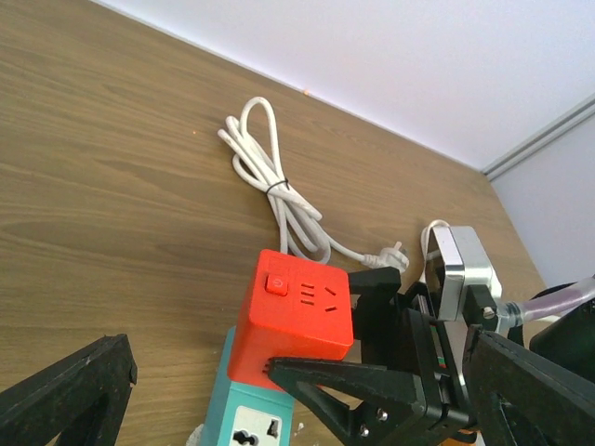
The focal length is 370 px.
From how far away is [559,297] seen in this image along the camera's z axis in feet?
0.59

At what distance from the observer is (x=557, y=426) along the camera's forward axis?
0.07 m

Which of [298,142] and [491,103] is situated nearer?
[298,142]

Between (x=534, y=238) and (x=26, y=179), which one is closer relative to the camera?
(x=26, y=179)

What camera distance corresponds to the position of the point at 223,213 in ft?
1.12

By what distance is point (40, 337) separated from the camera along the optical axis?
0.706ft

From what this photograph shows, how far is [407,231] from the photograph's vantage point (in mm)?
505

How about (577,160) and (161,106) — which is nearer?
(161,106)

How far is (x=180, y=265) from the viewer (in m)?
0.29

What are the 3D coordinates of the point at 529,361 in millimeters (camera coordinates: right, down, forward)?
(48, 28, 75)

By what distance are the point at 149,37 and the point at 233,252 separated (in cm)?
27.5

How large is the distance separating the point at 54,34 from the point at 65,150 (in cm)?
13.7

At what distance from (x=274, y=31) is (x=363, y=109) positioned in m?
0.21

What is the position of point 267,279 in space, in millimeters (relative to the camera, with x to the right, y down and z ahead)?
(-16, 30, 207)

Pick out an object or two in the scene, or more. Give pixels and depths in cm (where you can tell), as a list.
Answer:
- white plug (390, 253): 41.2 cm
- teal power strip (257, 417): 23.0 cm
- coiled white cord (269, 182)

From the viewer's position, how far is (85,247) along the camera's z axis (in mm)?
256

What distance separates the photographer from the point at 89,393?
3.28 inches

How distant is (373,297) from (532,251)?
0.67 metres
